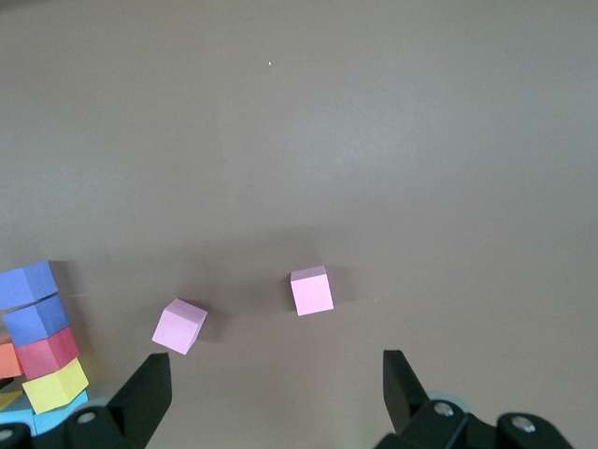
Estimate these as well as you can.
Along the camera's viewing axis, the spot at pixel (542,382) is 669 mm out.
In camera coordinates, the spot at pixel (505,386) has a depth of 671 mm.
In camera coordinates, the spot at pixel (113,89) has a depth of 616 mm.
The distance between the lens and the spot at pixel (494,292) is 651 mm.
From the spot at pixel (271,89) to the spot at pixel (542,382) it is 727 mm.
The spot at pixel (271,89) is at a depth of 613 mm.
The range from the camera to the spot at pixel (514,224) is 636 mm.
